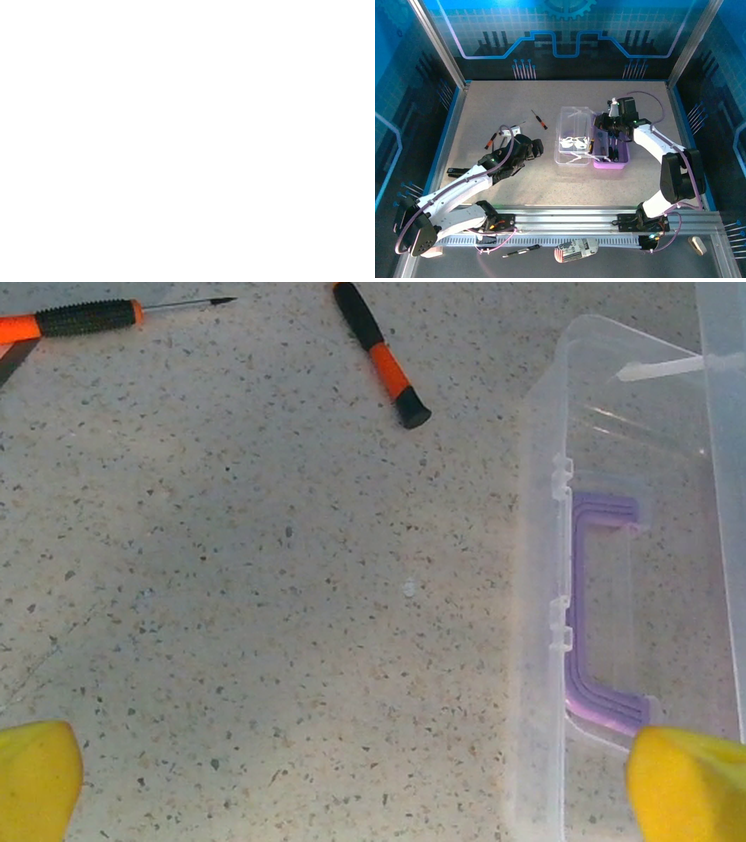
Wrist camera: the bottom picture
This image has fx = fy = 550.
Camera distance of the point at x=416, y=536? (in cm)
27.8 cm.
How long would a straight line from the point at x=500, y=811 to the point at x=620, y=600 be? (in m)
0.134 m.
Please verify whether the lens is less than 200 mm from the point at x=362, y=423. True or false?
False.
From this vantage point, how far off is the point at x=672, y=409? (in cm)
34.1 cm.
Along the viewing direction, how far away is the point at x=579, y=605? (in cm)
29.6 cm.
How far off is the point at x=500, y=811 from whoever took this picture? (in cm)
24.9 cm.
